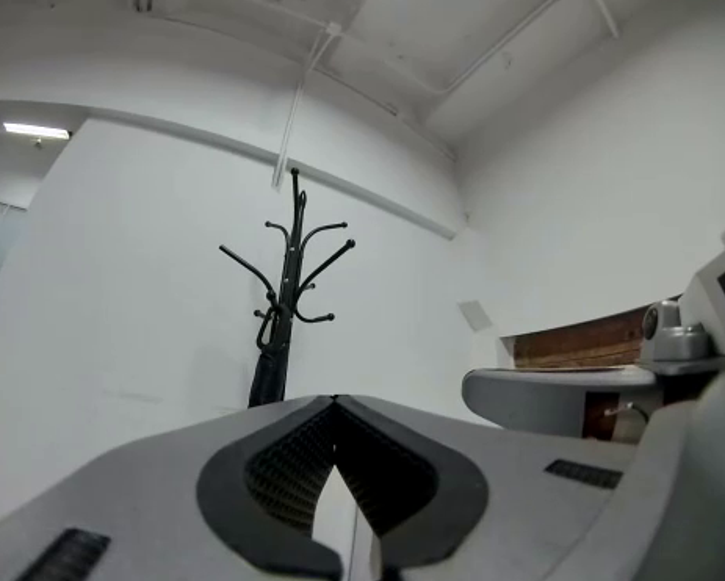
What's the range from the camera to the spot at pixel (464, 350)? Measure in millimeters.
1499 mm from the camera.
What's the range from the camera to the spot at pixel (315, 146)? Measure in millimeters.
1204 mm from the camera.
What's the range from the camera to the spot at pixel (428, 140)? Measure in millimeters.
1921 mm from the camera.
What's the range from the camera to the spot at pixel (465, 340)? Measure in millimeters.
1533 mm from the camera.
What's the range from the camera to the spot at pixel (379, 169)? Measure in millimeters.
1443 mm from the camera.
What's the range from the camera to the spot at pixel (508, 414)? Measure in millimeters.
113 mm from the camera.
